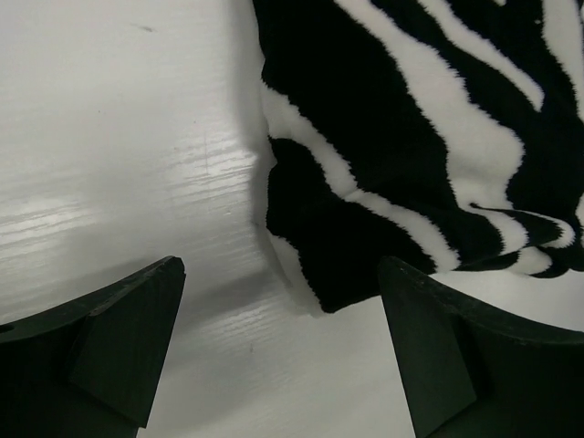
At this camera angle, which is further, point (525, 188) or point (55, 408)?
point (525, 188)

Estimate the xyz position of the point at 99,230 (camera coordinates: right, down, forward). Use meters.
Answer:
(-0.089, 0.003, 0.162)

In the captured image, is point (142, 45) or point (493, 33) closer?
point (142, 45)

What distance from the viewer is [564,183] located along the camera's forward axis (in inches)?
9.19

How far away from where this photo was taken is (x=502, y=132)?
21.2 cm

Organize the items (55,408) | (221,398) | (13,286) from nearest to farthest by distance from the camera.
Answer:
(55,408)
(13,286)
(221,398)

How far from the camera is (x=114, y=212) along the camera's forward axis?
0.16 meters

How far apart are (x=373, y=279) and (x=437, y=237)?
0.04 m

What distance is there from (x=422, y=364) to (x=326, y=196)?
3.76 inches

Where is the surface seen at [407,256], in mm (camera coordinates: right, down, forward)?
(55, 16, 175)

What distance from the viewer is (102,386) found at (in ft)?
0.29

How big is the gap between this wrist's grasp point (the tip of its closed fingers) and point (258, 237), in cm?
4.6

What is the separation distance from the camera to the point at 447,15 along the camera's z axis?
20.7 cm

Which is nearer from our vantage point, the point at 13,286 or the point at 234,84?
the point at 13,286

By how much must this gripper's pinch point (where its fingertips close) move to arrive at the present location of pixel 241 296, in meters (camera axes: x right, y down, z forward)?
(-0.022, 0.022, 0.040)

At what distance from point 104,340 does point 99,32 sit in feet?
0.47

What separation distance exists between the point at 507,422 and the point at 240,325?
142mm

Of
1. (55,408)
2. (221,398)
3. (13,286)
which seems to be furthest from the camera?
(221,398)

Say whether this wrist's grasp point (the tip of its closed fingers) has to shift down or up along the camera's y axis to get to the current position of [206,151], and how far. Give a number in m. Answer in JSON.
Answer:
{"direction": "up", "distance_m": 0.053}

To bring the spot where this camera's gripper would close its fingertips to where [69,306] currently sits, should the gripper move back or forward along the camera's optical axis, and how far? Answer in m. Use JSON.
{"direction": "back", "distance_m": 0.056}

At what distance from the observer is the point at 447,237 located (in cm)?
17.9

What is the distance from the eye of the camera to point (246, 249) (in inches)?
7.48

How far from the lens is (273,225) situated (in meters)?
0.18

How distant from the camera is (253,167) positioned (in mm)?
191

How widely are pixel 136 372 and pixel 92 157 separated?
10.2 centimetres

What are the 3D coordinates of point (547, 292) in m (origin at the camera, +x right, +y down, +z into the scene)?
(0.212, 0.057, 0.295)

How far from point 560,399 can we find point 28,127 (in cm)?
19.3
